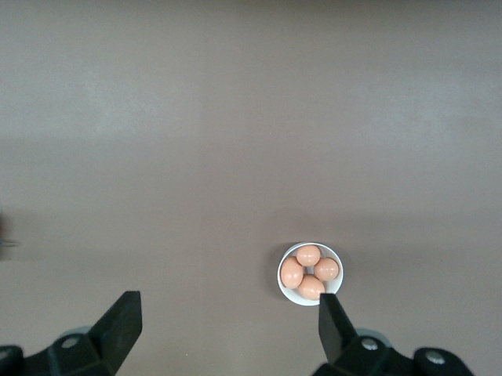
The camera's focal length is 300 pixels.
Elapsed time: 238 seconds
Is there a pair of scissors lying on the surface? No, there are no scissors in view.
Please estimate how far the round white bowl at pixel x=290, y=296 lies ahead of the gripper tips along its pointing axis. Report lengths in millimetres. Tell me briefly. Roughly 367 mm.
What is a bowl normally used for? A bowl is normally used for holding or serving food.
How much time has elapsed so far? So far, 238 seconds have elapsed.
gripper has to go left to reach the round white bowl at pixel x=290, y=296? nope
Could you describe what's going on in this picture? A small white bowl holding four brown, egg-like objects sits on a plain grayish-beige surface. Two black gripper fingers reach in from the bottom edge, and a blurry dark shape is just visible at the left edge. The rest of the surface is empty.
